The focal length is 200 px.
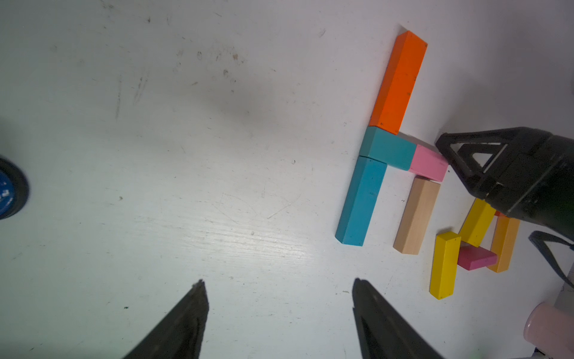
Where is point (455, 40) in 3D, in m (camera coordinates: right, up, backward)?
(0.194, 0.144, -0.226)

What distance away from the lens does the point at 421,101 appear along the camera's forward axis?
229mm

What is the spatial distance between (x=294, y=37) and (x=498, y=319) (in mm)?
583

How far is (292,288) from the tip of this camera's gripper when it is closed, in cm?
14.3

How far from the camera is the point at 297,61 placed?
178 millimetres

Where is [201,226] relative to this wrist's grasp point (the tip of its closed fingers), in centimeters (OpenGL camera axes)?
(-7.4, 0.9, -8.4)

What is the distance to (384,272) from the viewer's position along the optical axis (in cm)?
26.3

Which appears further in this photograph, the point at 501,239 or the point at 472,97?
the point at 501,239

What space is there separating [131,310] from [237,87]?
0.668ft

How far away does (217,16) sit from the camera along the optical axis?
154 mm

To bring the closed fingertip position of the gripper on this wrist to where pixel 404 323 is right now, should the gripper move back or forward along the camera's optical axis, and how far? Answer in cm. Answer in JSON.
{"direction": "back", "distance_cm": 2.8}

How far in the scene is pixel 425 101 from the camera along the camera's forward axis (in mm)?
230

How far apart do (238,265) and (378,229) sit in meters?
0.168

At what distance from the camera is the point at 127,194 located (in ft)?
0.519

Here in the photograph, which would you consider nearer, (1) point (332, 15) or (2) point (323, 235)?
(1) point (332, 15)

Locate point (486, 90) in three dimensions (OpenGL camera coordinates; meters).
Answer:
(0.259, 0.104, -0.256)

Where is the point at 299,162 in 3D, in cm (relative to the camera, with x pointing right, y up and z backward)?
(1.5, 1.3, -19.6)

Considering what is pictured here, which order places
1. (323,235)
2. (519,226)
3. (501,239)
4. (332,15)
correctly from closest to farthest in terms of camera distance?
(332,15) < (323,235) < (501,239) < (519,226)

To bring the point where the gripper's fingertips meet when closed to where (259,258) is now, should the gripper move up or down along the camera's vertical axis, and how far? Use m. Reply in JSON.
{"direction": "down", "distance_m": 0.026}

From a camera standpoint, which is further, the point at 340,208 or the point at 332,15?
the point at 340,208

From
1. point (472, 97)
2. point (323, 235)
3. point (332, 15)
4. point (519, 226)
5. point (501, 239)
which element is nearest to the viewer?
point (332, 15)

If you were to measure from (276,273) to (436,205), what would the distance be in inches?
8.98

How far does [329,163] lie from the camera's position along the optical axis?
0.207 metres

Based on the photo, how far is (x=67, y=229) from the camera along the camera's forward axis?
151 millimetres

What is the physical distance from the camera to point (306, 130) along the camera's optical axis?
192mm

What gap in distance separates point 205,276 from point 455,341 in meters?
0.443
